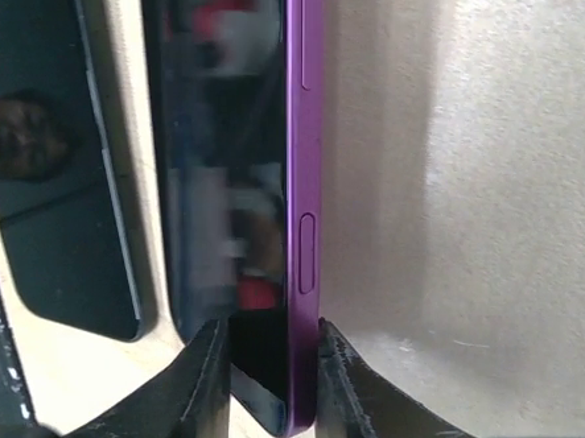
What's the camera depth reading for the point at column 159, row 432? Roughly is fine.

~7 cm

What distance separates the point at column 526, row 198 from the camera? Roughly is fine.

~12 cm

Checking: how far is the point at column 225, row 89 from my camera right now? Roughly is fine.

~13 cm

